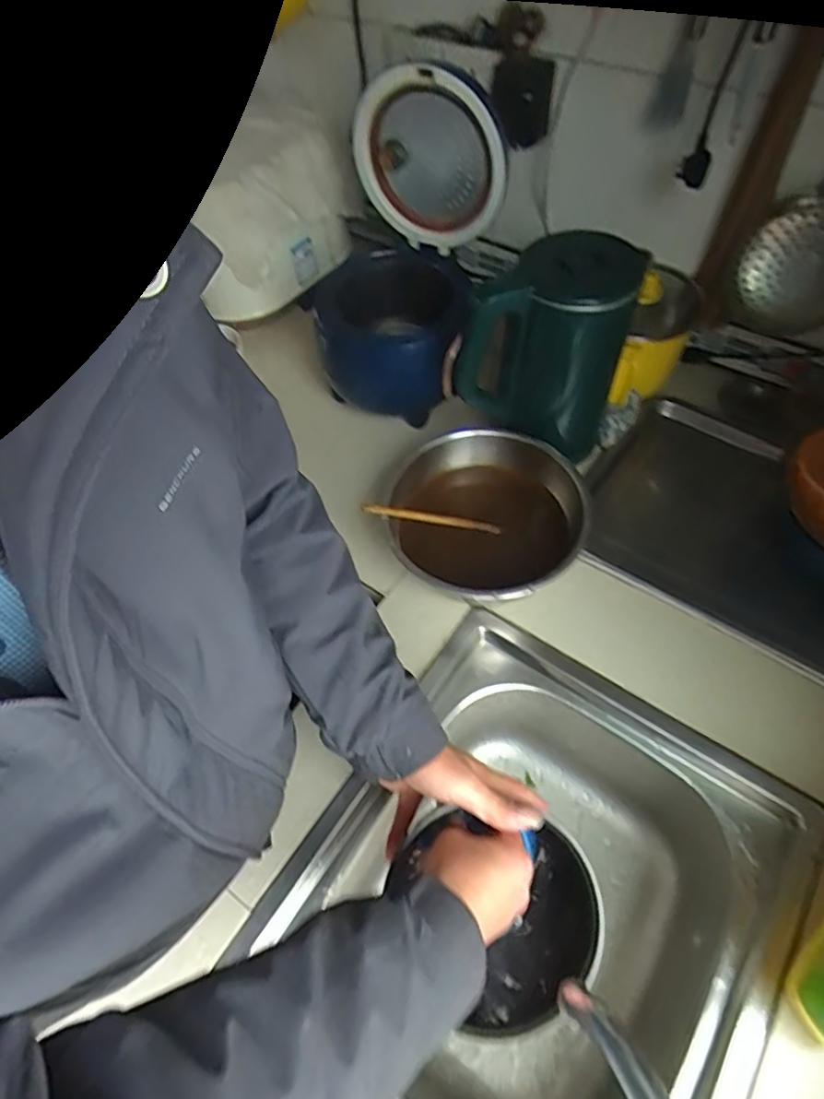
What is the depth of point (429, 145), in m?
0.72
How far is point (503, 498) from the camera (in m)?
0.64
